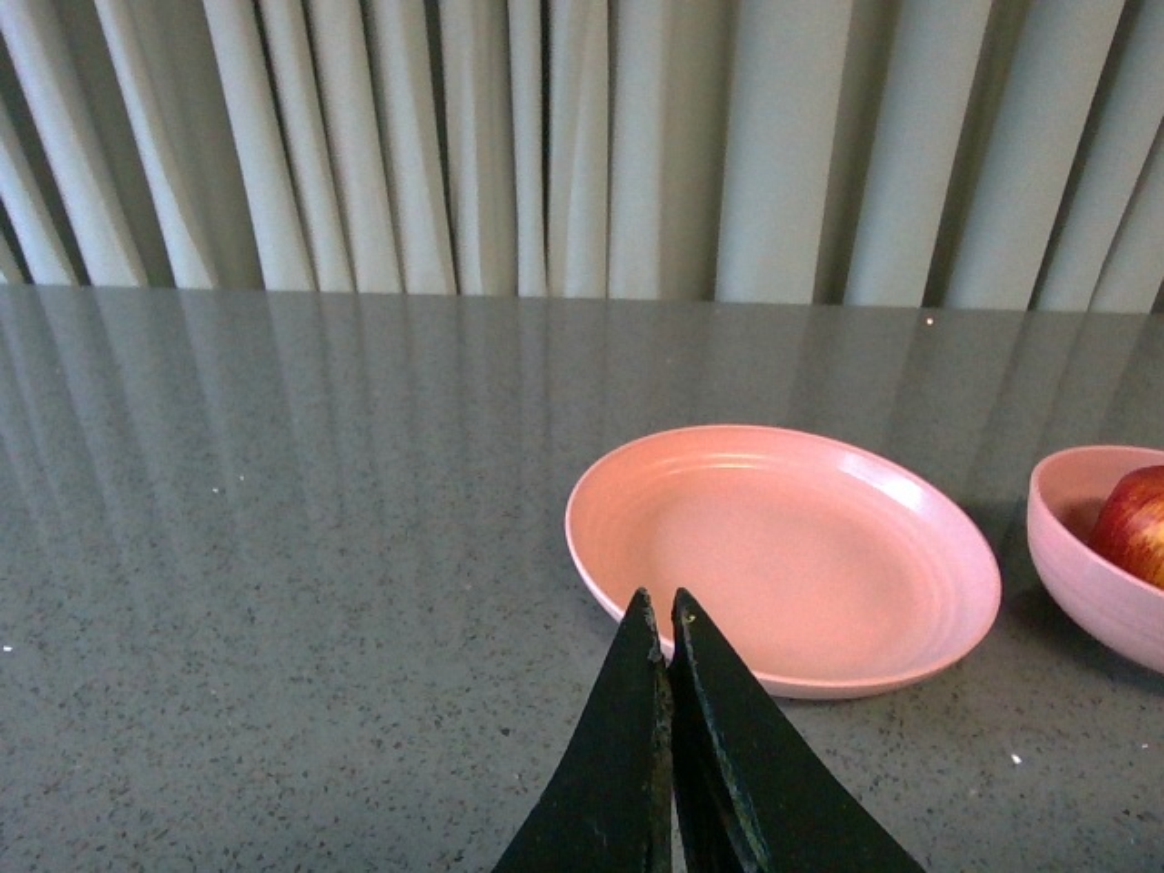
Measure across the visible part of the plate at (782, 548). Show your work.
True size ≈ 18.8 cm
Edge pixels: (572, 493), (989, 628)
Apparent size = sqrt((989 - 572)^2 + (628 - 493)^2) = 438 px
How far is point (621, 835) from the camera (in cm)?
6.0
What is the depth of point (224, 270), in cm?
73.7
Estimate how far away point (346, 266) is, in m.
0.72
